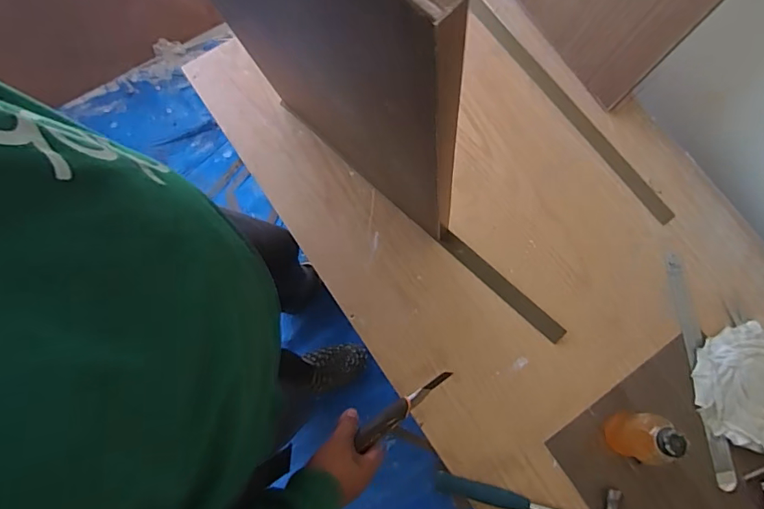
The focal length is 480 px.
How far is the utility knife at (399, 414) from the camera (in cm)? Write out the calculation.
Opposite edges: (354, 448), (447, 371)
Real span across the view ≈ 15.6 cm
Span in pixels = √((447 − 354)² + (448 − 371)²) = 121 px
Depth = focal length × real span / span in pixels = 480 × 15.6 / 121 = 61.9 cm
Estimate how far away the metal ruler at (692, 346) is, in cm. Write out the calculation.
Opposite edges: (671, 254), (730, 492)
Real span across the view ≈ 36.3 cm
Span in pixels = √((730 − 671)² + (492 − 254)²) = 245 px
Depth = focal length × real span / span in pixels = 480 × 36.3 / 245 = 71.1 cm
